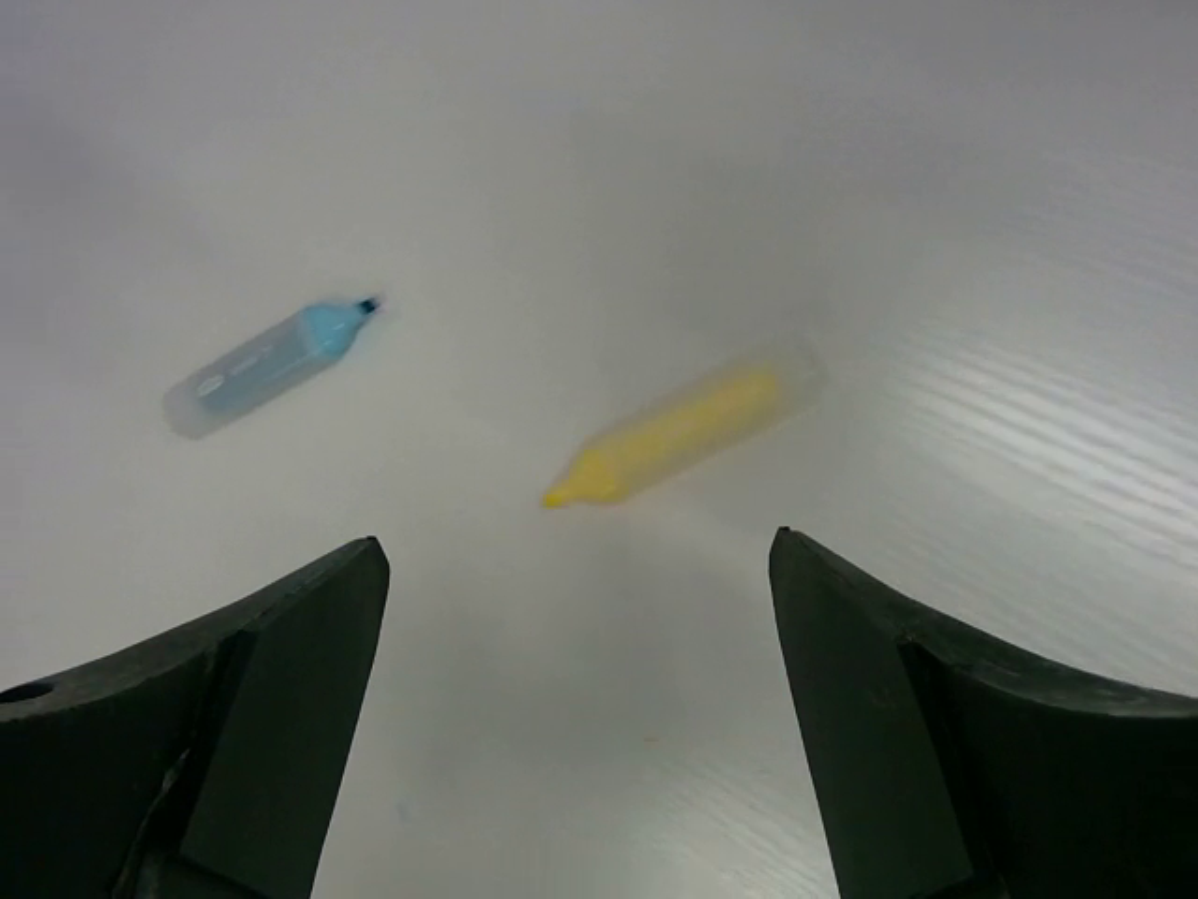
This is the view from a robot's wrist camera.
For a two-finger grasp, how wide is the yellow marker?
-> 0.023 metres.
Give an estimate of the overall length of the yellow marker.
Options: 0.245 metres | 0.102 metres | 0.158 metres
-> 0.102 metres
